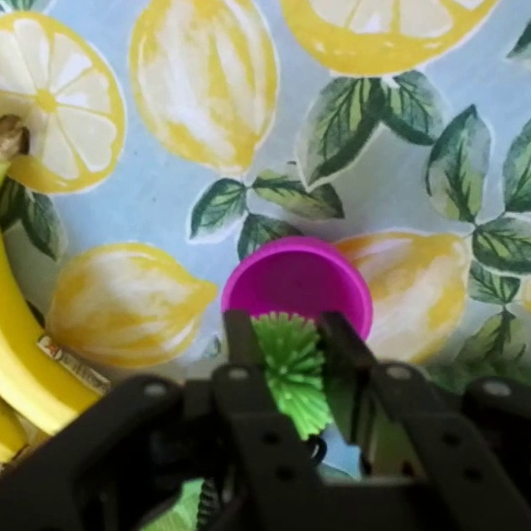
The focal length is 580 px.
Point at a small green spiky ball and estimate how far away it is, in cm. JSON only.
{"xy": [293, 370], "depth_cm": 16.1}
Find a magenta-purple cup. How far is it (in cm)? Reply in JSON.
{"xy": [296, 273], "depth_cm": 25.2}
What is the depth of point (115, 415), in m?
0.111
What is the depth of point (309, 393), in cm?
16.2
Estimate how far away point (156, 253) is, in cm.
27.8
